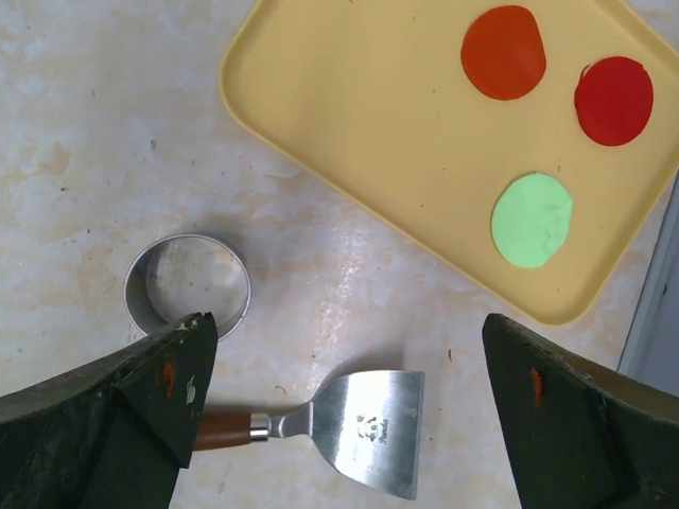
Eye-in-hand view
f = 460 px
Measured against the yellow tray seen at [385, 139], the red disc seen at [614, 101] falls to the right in the image.
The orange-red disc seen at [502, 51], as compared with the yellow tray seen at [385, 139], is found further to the right in the image.
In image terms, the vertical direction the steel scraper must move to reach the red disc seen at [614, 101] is up.
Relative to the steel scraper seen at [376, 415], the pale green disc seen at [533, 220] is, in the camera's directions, 4.6 inches to the right, 5.3 inches up and 1.0 inches forward.
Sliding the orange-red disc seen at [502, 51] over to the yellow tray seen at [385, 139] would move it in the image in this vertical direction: down.
